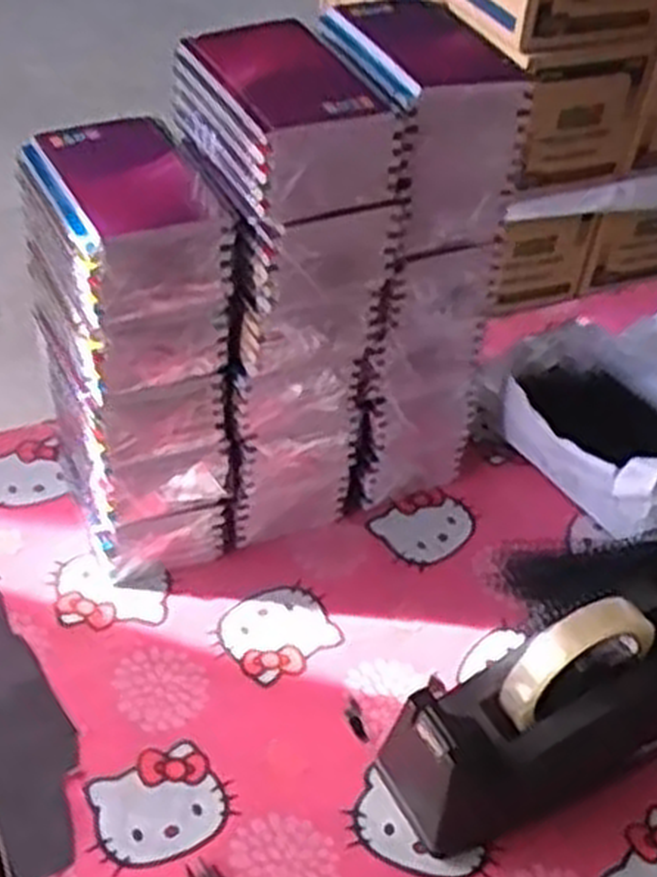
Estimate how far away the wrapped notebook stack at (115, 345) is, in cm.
72.4
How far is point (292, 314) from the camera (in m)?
0.678
